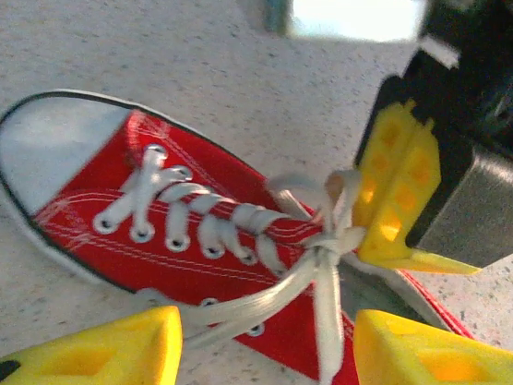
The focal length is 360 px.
Figure out the distance from the fingertips to the shoe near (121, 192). A rough figure will do. Say it as you would aloud. ninety-seven millimetres
